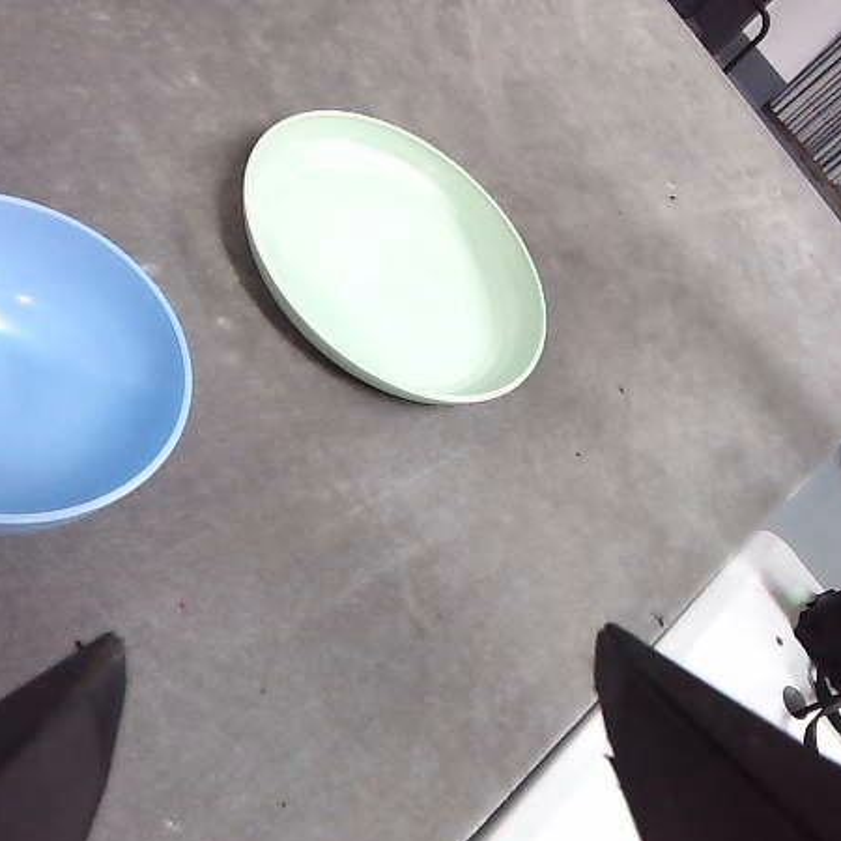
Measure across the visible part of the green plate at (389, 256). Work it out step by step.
True size ≈ 19.9 cm
Edges: (264, 133), (517, 385)
Size in pixels = √((517 - 264)² + (385 - 133)²) = 357 px
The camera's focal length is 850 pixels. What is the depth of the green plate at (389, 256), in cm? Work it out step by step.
Distance from the camera = focal length × true size / size in pixels = 850 × 19.9 / 357 = 47.4 cm
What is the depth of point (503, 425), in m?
0.50
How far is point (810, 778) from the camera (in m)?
0.08
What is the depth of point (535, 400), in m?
0.52
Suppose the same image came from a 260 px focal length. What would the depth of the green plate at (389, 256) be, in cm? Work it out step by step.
Distance from the camera = focal length × true size / size in pixels = 260 × 19.9 / 357 = 14.5 cm
